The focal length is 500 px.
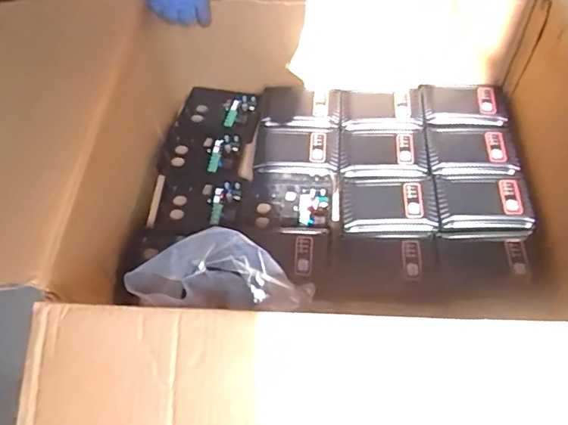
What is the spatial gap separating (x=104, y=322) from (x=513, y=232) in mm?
479

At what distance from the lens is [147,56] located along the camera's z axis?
2.551 ft

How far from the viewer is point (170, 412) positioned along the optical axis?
1.353 ft

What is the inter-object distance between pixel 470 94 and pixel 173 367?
56.4 cm

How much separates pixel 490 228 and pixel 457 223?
39 mm

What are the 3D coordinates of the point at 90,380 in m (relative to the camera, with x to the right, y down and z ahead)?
(-0.161, 0.140, 0.420)

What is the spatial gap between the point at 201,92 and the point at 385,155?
328 millimetres

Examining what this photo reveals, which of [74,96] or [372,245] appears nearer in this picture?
[372,245]

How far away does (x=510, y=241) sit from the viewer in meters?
0.61

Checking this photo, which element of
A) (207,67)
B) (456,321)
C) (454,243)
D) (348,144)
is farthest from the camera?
(207,67)

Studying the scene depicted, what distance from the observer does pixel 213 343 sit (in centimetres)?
41.5

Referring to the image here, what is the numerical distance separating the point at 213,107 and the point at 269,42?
0.471 feet

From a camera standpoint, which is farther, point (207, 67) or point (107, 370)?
point (207, 67)

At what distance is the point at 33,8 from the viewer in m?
0.80

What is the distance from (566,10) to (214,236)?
475 millimetres

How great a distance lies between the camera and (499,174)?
0.66m

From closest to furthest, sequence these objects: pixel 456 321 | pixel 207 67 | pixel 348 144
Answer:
pixel 456 321
pixel 348 144
pixel 207 67

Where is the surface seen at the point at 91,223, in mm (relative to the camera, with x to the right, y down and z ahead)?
(-348, 20, 910)

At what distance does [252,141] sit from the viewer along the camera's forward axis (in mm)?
777

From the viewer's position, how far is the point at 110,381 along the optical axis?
1.376 feet

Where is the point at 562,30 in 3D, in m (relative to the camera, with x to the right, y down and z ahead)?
(0.330, -0.216, 0.597)

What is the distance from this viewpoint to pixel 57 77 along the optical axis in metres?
0.86

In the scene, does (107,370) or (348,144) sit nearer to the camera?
(107,370)
